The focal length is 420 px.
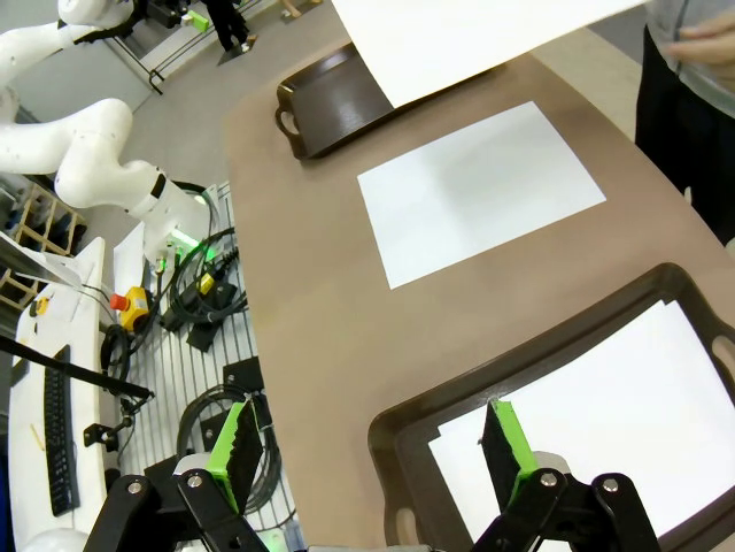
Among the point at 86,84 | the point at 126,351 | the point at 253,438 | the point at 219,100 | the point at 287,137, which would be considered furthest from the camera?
the point at 86,84

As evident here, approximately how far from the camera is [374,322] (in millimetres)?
508

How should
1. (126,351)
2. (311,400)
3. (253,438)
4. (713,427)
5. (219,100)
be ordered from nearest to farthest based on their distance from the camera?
(253,438)
(713,427)
(311,400)
(126,351)
(219,100)

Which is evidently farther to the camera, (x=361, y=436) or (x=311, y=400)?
(x=311, y=400)

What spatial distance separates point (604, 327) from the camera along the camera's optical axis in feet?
1.288

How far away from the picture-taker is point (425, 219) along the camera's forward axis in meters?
0.543

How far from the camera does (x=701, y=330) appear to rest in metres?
0.341

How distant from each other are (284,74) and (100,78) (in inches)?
152.43

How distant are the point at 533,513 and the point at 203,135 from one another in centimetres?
303.4

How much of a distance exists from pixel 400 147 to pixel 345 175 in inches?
3.79

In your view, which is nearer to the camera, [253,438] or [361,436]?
[253,438]

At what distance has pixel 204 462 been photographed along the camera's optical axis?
0.099m

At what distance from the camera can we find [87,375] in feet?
1.929

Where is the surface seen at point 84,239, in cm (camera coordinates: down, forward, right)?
(-38.6, 278.4, -233.1)

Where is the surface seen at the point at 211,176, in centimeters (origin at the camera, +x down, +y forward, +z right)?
(-66.7, 231.8, -96.9)

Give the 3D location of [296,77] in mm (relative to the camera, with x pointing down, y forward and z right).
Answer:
(-440, 788, -160)

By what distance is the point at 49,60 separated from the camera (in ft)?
9.032

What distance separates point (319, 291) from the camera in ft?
1.840

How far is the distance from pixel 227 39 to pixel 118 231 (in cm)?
190.8

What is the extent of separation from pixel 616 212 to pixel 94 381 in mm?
835

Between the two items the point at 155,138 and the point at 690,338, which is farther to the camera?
the point at 155,138

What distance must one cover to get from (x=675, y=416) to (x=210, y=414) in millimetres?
694

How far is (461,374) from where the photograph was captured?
41.3 centimetres
